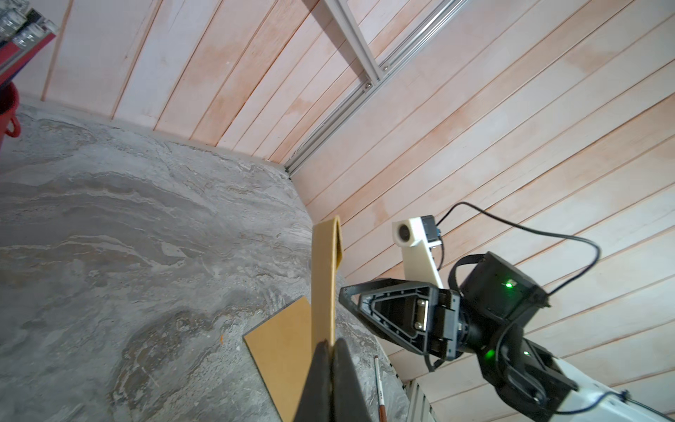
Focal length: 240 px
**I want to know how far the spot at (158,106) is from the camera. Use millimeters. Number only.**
431

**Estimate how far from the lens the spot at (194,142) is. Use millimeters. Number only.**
511

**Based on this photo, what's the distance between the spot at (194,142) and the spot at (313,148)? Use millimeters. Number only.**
356

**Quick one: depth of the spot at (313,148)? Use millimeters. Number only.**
770

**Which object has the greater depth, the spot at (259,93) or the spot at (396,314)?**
spot at (259,93)

